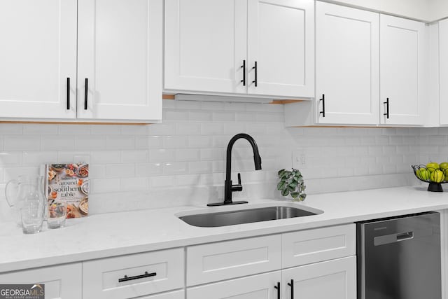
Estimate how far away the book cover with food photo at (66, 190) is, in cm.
180.0
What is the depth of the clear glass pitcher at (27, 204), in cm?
168.3
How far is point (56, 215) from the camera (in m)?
1.578
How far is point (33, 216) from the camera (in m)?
1.515
